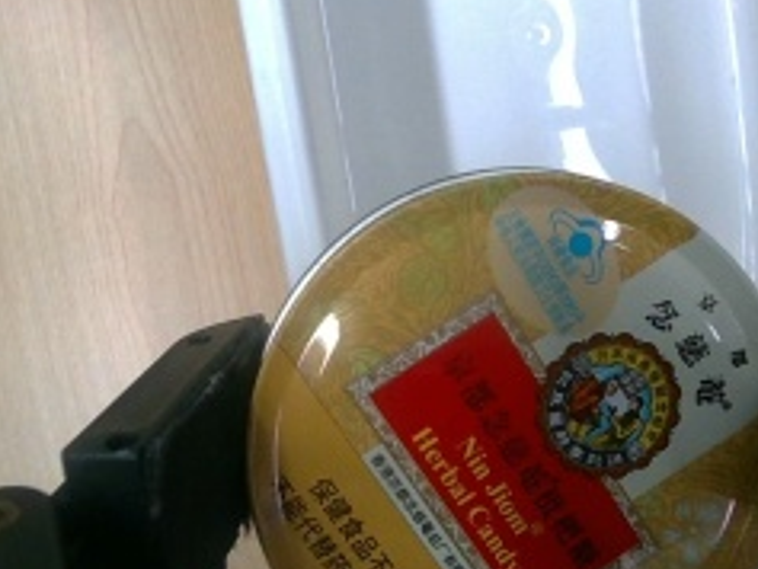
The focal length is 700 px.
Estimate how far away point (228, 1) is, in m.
0.24
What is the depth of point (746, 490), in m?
0.09
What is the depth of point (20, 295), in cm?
23.3
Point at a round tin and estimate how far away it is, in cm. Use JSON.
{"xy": [526, 417], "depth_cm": 8.1}
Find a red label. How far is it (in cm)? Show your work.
Pixel: (535, 513)
Edge pixels: (448, 506), (546, 441)
Size in pixels = √((546 − 448)² + (506 − 441)²) = 118 px
Real size ≈ 1.4 cm
Depth = focal length × real size ÷ size in pixels = 700 × 1.4 ÷ 118 = 8.3 cm
